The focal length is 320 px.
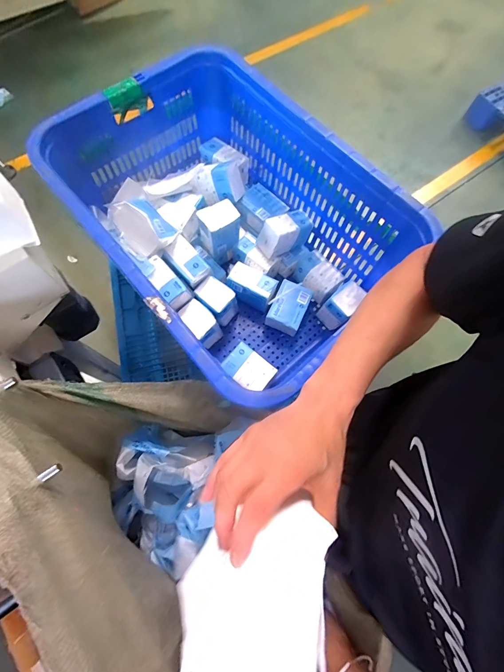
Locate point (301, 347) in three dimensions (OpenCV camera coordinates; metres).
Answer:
(0.131, 0.030, 0.870)

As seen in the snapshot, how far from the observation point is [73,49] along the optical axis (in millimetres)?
1890

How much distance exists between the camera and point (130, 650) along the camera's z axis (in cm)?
36.2

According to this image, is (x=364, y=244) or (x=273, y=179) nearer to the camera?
(x=364, y=244)

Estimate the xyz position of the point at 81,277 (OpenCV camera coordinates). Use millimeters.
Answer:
(-786, -271, 1499)

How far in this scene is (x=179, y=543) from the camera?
0.56 m

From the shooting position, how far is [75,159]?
0.72 meters

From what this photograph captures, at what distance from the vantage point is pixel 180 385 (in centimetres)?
58.3

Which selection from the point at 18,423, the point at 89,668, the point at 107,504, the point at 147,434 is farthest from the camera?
the point at 147,434

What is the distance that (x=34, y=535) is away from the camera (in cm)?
35.1

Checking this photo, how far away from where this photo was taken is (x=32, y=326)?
564 mm

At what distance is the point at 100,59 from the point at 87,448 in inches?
96.87

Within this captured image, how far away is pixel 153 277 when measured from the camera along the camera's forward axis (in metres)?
0.73

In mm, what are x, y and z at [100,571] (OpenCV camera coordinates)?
(-179, 280, 386)

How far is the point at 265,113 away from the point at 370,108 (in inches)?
61.88

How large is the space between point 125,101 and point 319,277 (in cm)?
58.6

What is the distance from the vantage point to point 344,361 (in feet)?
1.01

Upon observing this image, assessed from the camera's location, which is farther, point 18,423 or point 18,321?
point 18,321

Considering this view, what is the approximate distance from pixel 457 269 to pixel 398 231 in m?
0.45

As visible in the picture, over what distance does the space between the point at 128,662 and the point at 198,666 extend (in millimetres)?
190

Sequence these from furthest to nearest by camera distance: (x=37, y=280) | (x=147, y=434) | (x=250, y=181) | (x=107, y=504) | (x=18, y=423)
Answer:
(x=250, y=181), (x=147, y=434), (x=107, y=504), (x=37, y=280), (x=18, y=423)

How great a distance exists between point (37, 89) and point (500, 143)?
272.2 cm

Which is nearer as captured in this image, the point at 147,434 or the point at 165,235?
the point at 147,434
